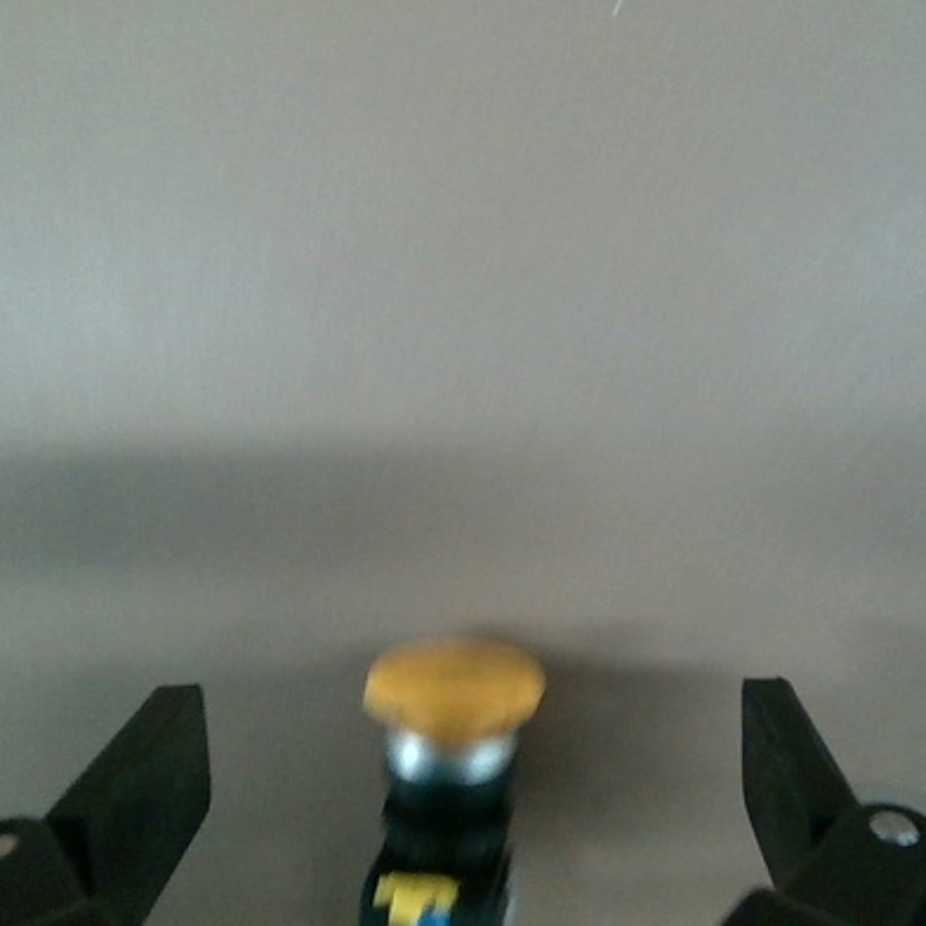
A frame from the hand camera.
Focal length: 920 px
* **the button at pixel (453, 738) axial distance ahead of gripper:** 26 millimeters.
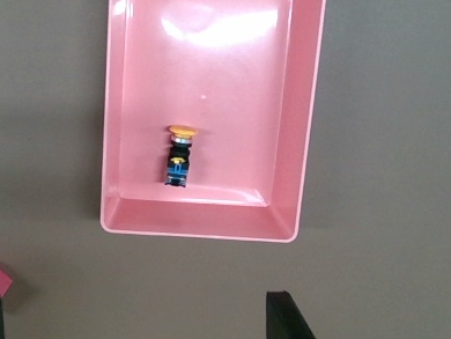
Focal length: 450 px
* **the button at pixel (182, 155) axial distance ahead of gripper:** 430 millimeters.
